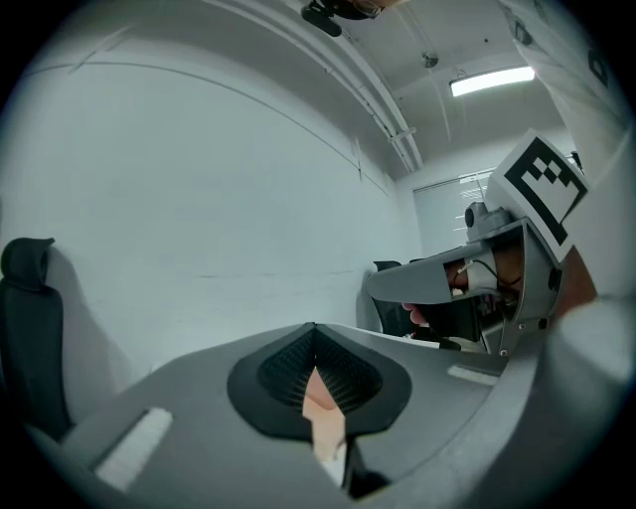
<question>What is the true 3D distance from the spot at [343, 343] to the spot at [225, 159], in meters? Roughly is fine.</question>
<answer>0.80m</answer>
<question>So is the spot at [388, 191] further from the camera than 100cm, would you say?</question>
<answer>Yes</answer>
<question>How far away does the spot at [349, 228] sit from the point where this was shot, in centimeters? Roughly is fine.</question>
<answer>116cm</answer>
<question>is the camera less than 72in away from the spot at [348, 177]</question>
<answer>Yes</answer>
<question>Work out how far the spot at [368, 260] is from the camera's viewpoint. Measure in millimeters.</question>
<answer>1302mm</answer>
